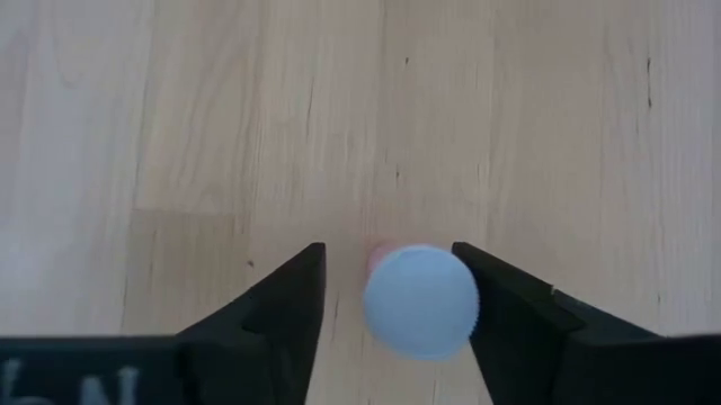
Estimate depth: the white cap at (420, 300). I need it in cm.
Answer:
8.4
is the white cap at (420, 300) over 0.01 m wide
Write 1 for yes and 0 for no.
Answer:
1
